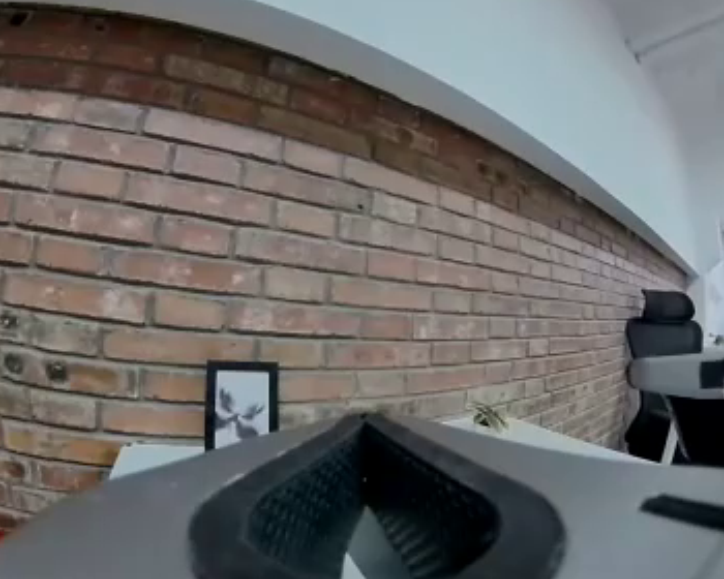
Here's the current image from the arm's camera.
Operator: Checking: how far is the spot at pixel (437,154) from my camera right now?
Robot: 66.3 cm.
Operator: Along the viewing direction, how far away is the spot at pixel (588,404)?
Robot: 103.6 cm.
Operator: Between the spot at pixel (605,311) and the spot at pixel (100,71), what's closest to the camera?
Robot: The spot at pixel (100,71).
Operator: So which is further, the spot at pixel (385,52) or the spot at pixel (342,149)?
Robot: The spot at pixel (342,149).
